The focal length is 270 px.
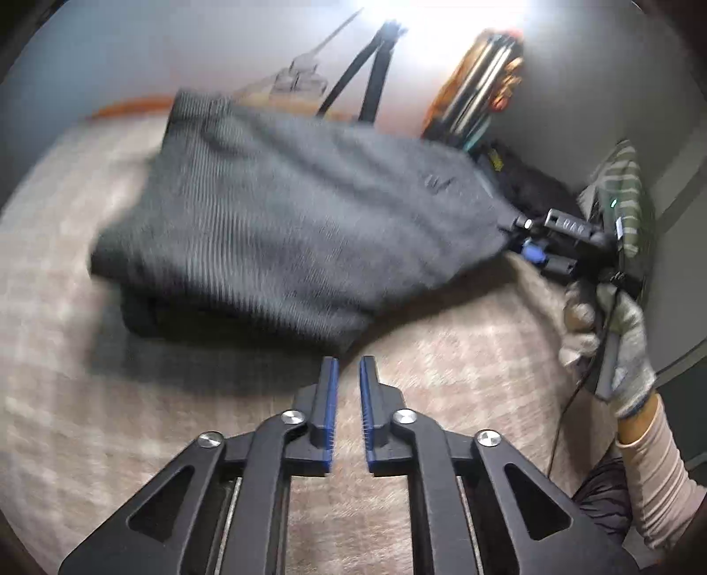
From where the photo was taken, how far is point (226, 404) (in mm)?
126

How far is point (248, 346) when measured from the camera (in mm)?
147

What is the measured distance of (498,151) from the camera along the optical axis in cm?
38.6

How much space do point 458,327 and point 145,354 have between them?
226 mm

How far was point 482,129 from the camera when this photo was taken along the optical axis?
1.172 feet

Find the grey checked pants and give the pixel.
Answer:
(287,230)

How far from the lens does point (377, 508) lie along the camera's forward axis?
0.12m

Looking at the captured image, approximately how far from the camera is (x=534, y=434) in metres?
0.18

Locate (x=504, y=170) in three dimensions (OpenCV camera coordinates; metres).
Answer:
(0.260, -0.206, 0.363)

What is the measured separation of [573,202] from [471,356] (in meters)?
0.46

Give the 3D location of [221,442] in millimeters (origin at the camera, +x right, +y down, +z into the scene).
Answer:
(-35, 41, 62)

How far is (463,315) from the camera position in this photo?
223 mm

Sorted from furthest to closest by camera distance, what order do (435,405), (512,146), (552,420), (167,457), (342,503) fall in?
(512,146)
(552,420)
(435,405)
(342,503)
(167,457)

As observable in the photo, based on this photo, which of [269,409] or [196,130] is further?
[196,130]

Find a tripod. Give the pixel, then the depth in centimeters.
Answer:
(378,74), 26.6 centimeters

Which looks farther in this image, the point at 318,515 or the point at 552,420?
the point at 552,420

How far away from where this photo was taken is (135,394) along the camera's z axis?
10.5cm

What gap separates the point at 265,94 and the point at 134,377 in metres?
0.38

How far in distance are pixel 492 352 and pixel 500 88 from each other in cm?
40.4
